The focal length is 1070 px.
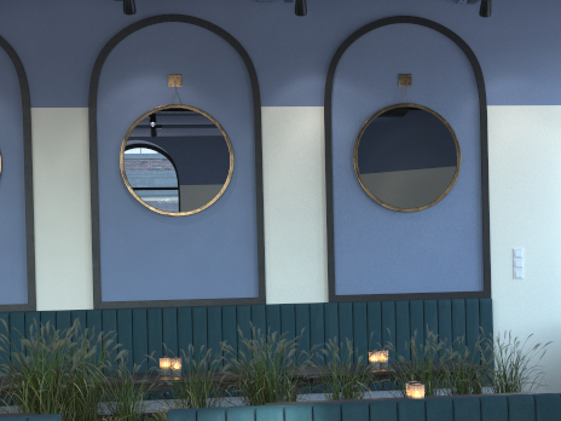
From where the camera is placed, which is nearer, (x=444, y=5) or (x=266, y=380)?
(x=266, y=380)

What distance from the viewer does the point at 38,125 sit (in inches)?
330

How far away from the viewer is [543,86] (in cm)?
848

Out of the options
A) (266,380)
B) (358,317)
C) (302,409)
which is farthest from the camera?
(358,317)

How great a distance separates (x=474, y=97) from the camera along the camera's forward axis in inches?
333

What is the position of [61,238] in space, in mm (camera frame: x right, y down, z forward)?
(-1645, 221, 8345)

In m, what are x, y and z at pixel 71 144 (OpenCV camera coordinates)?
(-1.56, -0.49, 8.37)

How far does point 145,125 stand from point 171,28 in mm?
769

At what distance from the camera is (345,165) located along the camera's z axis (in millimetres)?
8415

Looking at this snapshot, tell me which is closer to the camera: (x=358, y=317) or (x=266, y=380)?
(x=266, y=380)

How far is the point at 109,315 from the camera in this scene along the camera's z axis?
825 cm

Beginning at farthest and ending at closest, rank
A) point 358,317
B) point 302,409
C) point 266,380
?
point 358,317 > point 266,380 > point 302,409

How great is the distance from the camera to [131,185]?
8.36 metres

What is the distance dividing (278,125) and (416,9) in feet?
4.69

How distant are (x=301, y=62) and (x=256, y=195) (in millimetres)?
1095

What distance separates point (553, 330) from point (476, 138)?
1659 millimetres

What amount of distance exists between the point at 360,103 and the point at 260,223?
122 cm

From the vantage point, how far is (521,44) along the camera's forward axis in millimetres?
8488

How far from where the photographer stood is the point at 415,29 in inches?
334

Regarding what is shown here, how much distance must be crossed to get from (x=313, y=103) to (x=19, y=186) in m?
2.31

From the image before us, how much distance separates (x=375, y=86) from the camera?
27.7 feet

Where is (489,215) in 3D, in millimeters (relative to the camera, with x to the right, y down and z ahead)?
(1652, 40, 8401)
